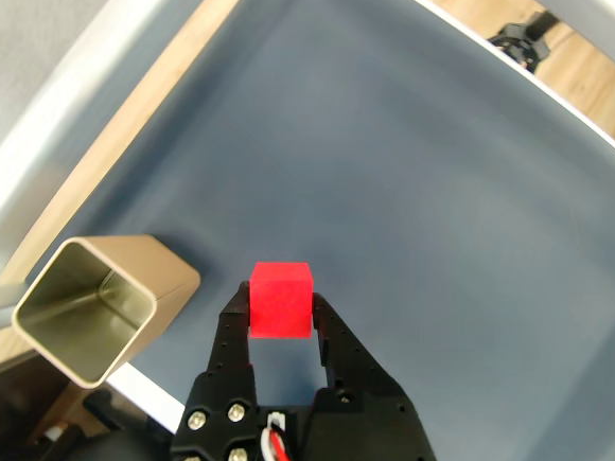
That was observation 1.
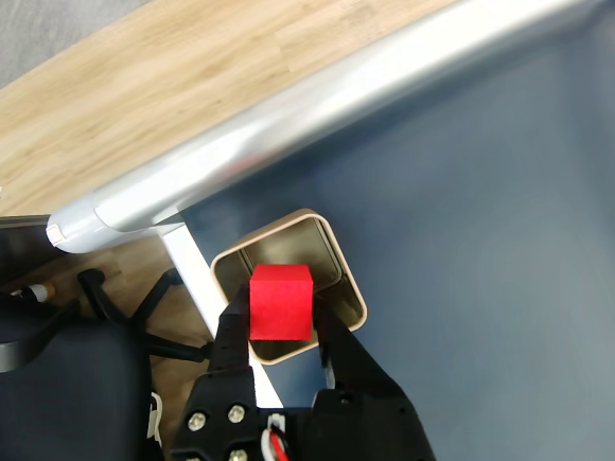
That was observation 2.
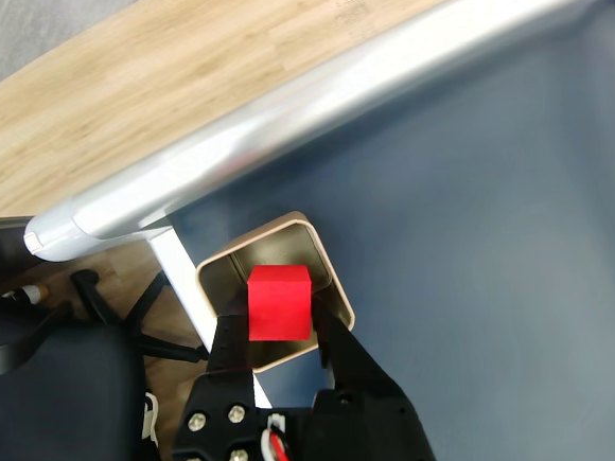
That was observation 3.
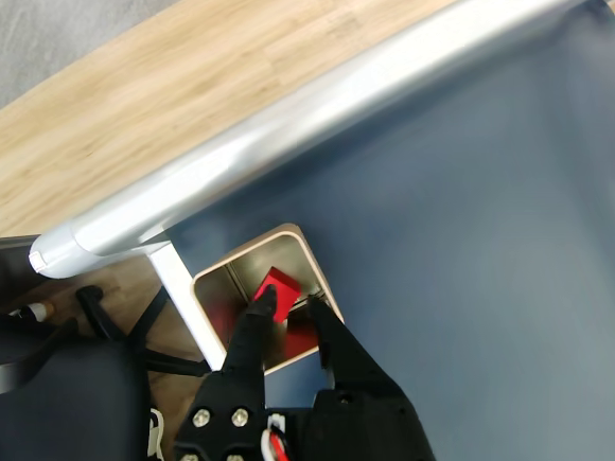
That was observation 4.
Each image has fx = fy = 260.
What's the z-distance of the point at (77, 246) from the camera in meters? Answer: ~0.124 meters
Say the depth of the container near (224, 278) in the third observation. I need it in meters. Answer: ~0.173 meters
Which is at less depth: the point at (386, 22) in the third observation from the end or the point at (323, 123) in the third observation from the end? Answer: the point at (323, 123) in the third observation from the end
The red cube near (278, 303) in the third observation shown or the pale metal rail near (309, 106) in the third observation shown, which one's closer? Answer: the pale metal rail
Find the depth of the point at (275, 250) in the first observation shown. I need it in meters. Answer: ~0.227 meters
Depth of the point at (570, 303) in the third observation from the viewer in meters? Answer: ~0.225 meters
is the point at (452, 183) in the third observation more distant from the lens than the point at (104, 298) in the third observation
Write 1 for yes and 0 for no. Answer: 0
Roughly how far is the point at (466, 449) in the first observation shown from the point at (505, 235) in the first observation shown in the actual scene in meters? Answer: ~0.190 meters
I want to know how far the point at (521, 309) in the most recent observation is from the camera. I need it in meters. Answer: ~0.229 meters
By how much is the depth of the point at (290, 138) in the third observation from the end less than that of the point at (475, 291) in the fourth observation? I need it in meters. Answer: 0.104 meters
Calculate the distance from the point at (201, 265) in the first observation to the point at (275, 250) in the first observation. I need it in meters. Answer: ~0.065 meters
